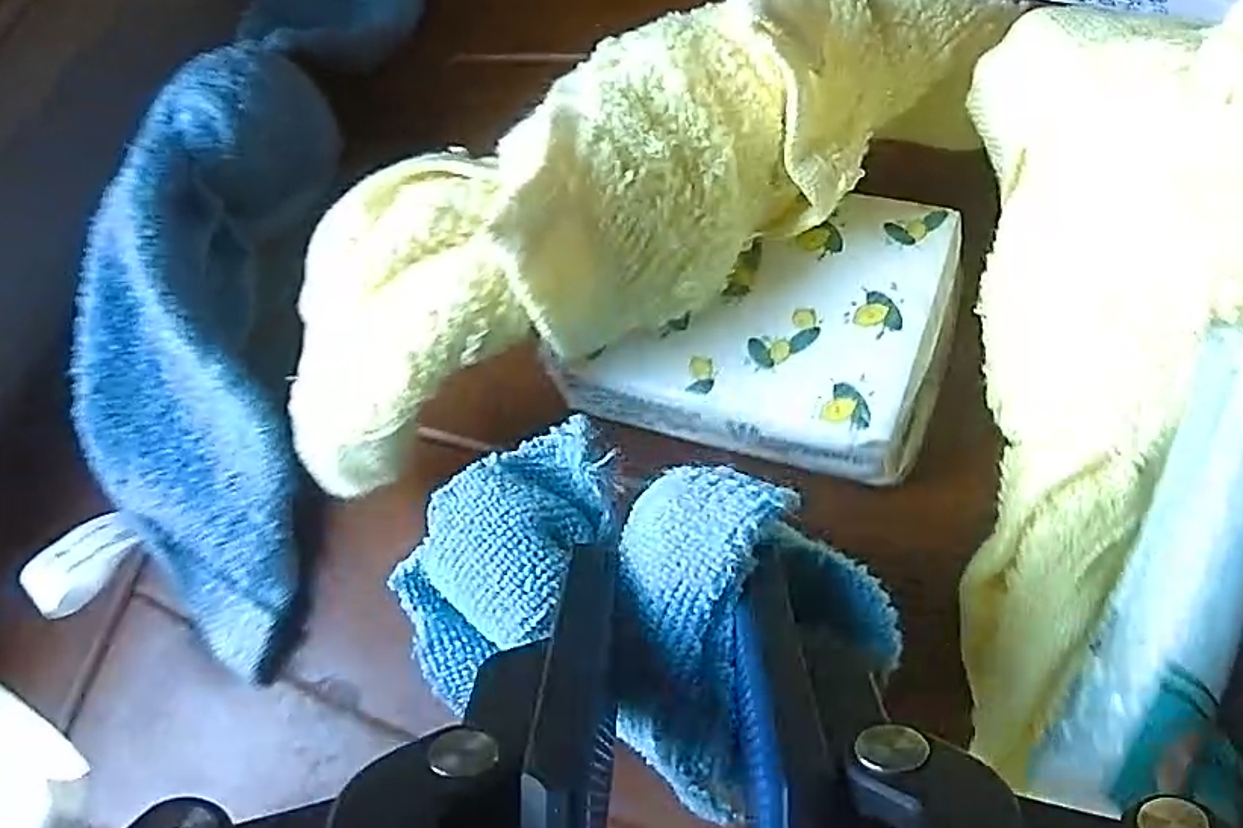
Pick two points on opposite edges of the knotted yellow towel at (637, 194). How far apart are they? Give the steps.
Real span ≈ 4.6 cm
Edges: (568, 73), (699, 303)
Span in the image = √((699 − 568)² + (303 − 73)²) = 265 px
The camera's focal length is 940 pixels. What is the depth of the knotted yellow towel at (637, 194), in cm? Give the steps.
Depth = focal length × real span / span in the image = 940 × 4.6 / 265 = 16.3 cm
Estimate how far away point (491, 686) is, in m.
0.093
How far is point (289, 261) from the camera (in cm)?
24.1
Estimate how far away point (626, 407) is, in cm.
18.2
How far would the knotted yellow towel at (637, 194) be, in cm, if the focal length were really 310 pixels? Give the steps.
Depth = focal length × real span / span in the image = 310 × 4.6 / 265 = 5.4 cm
